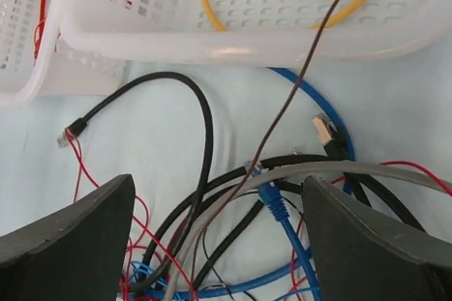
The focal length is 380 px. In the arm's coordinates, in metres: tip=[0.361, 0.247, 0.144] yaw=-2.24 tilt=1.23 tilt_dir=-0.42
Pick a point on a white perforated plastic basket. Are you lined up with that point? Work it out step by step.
White perforated plastic basket: pixel (131, 3)
Spot straight below the gripper: (330, 207)
Error right in the image ≈ -0.128 m
Error up in the image ≈ 0.168 m
Image right, in the arm's axes = (cos(yaw), sin(yaw)) = (cos(-2.24), sin(-2.24)) = (-0.620, -0.784)
Image up, in the arm's axes = (-sin(yaw), cos(yaw)) = (0.784, -0.620)
Move = error right × image right + error up × image up = -0.128 × (-0.620, -0.784) + 0.168 × (0.784, -0.620) = (0.211, -0.004) m
New position = tip + move = (0.361, 0.247) + (0.211, -0.004) = (0.572, 0.243) m
Distance to move = √(0.211² + (-0.004)²) = 0.211 m
Lined up (within 0.02 m)? 0.211 ≥ 0.02, so no
